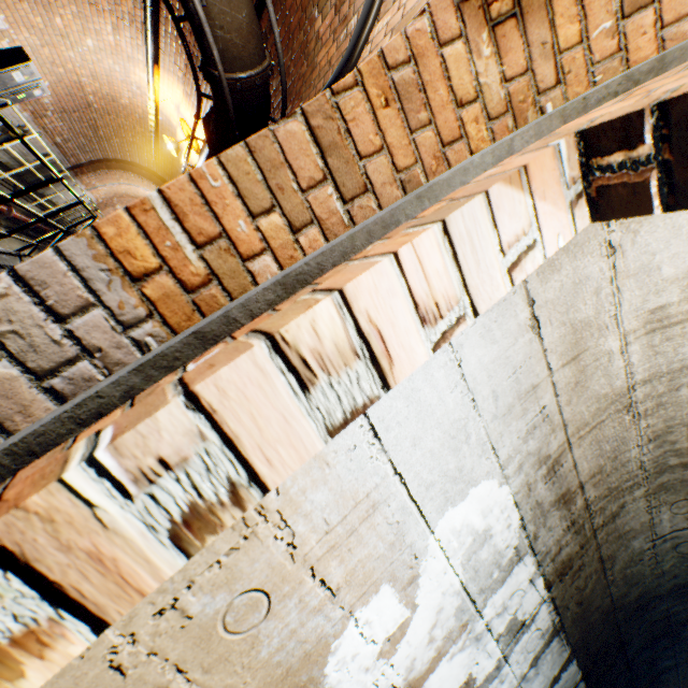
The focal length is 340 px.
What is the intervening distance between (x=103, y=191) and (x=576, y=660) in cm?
2055

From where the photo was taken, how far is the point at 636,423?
1.44 metres

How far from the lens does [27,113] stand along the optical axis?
7992 mm

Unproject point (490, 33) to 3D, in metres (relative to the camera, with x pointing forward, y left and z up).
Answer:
(0.96, -0.41, 0.87)

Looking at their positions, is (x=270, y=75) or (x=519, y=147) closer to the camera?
(x=519, y=147)

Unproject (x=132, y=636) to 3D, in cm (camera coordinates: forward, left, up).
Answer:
(71, 43, -60)

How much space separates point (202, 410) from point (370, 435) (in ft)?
1.92

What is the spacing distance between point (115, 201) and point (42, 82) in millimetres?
12295

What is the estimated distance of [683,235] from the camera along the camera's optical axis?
112 cm

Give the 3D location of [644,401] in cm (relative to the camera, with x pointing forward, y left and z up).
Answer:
(140, -122, -23)

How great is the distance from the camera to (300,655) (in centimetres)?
92

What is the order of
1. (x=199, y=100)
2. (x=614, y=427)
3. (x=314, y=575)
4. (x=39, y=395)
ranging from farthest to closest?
(x=199, y=100) → (x=614, y=427) → (x=314, y=575) → (x=39, y=395)

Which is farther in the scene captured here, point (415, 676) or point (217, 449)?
point (415, 676)

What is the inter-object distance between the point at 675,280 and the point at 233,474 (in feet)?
5.02

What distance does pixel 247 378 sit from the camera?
42cm

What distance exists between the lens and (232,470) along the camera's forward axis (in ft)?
1.42

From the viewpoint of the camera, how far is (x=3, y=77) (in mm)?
6207

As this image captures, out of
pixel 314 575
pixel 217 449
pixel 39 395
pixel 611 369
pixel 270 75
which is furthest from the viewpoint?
pixel 270 75

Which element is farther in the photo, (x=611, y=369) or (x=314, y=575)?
(x=611, y=369)

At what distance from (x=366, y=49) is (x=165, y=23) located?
5273mm

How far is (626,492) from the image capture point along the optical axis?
1.59 m

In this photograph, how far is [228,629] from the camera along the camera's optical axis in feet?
2.64

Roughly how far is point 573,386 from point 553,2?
3.91ft
